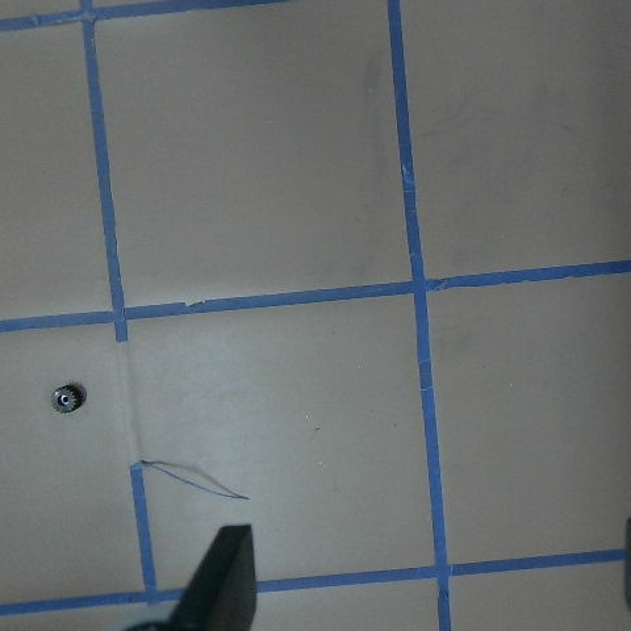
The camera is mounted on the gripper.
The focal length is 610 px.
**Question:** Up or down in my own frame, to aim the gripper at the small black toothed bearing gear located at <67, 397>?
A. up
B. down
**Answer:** B.

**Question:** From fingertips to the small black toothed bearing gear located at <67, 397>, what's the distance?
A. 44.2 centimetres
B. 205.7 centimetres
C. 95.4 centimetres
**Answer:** A.

